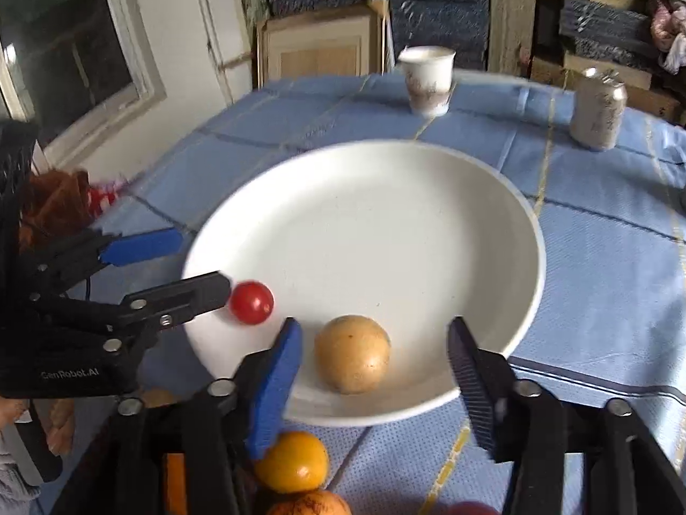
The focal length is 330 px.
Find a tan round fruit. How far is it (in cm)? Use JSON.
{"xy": [353, 354], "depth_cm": 16.2}
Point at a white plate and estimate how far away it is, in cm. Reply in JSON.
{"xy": [375, 197], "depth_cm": 29.9}
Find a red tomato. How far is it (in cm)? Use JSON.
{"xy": [251, 302], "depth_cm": 19.9}
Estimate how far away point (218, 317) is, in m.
0.207
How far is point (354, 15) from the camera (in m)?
1.077
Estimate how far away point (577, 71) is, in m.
0.909
